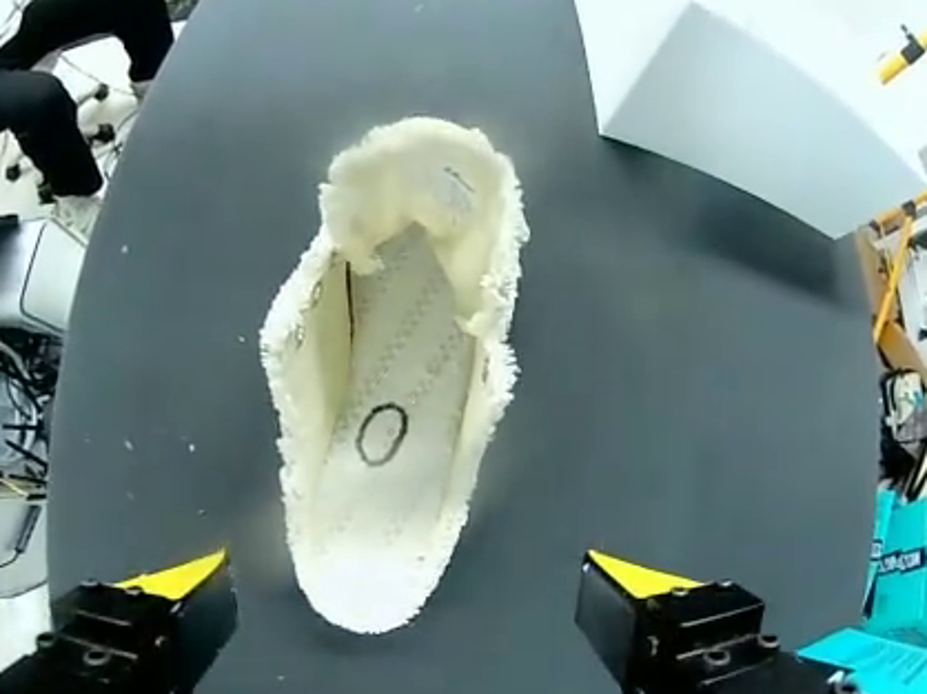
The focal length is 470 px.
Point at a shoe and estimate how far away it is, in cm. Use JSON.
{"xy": [386, 353], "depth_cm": 23.8}
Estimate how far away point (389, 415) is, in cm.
23.4
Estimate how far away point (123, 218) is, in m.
0.25
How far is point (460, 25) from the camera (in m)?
0.29
